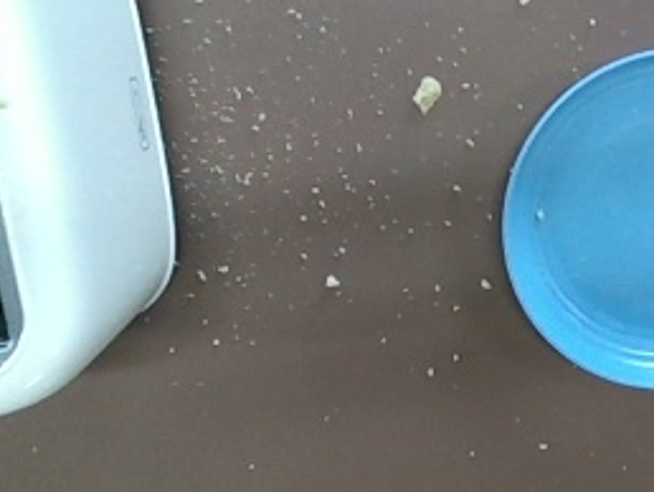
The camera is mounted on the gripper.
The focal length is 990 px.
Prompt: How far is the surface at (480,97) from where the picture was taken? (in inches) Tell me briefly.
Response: Somewhere near 21.5 in.

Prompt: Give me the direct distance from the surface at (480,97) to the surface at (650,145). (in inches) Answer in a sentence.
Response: That's roughly 4.0 in.

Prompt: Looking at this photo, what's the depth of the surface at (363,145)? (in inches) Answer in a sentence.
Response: Its depth is about 22.0 in.

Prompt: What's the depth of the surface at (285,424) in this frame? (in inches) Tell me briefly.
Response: Estimated at 23.8 in.

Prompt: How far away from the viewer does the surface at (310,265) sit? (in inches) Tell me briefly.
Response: About 22.8 in.

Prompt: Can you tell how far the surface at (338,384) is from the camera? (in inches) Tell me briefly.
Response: 23.5 in.

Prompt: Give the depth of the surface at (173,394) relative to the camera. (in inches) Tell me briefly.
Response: Depth: 23.9 in.

